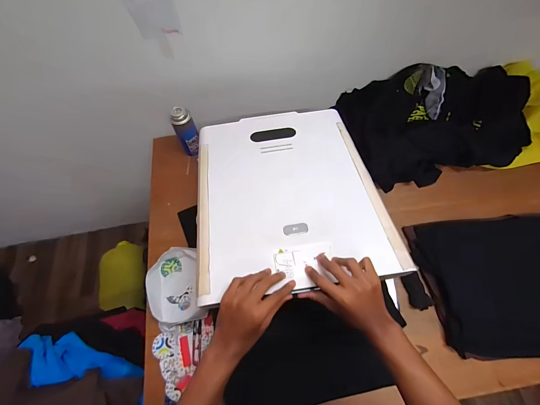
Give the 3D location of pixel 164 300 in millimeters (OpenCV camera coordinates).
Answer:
(-283, 264, 723)

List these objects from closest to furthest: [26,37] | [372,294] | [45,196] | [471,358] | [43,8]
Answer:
[372,294] → [471,358] → [26,37] → [43,8] → [45,196]

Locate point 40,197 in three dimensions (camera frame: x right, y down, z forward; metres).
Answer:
(-1.241, -0.029, 1.457)

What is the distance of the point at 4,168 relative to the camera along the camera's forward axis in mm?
1256

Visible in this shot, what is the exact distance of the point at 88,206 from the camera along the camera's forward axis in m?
1.69

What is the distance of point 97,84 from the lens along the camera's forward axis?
5.018 feet

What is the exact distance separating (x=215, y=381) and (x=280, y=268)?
199 mm

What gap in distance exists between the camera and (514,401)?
3.982 feet

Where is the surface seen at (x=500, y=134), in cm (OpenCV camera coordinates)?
(71.4, -21.1, 83.6)

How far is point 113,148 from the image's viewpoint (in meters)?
1.72

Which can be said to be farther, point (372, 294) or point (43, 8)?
point (43, 8)

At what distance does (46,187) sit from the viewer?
4.795ft

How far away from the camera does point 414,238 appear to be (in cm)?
76.6

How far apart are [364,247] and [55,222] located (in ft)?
5.83

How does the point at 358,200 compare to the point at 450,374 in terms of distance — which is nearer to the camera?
the point at 358,200

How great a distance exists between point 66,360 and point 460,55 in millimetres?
1564

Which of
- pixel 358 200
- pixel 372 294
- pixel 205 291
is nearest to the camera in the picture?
pixel 372 294

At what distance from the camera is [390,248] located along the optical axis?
50.6 cm

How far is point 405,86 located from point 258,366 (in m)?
0.92

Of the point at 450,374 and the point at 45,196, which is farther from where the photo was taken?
the point at 45,196

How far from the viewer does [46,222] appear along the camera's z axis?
156.1cm

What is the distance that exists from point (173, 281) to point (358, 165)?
0.58 metres

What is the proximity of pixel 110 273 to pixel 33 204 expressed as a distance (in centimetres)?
58.4
